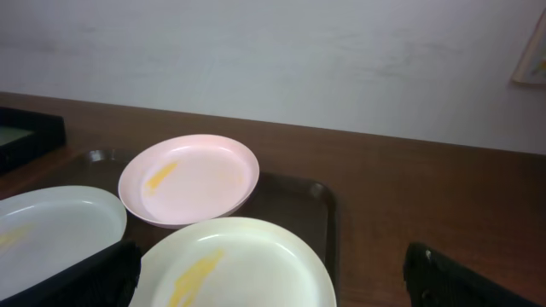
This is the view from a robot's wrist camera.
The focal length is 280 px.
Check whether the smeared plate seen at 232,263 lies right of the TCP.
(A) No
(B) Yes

(A)

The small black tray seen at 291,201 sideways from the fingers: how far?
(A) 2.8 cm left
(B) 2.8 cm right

(B)

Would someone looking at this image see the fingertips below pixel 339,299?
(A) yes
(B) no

(B)

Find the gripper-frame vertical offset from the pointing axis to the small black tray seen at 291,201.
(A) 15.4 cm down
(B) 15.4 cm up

(A)

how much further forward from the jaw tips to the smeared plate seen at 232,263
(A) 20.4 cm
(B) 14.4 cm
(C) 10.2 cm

(B)

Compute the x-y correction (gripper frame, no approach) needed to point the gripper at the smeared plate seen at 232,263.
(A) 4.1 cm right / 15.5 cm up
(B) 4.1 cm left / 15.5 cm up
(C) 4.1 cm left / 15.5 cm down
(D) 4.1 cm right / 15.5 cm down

(C)

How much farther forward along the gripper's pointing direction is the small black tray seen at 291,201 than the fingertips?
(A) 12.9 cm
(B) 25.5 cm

(B)

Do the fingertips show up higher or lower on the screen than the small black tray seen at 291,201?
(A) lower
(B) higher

(A)

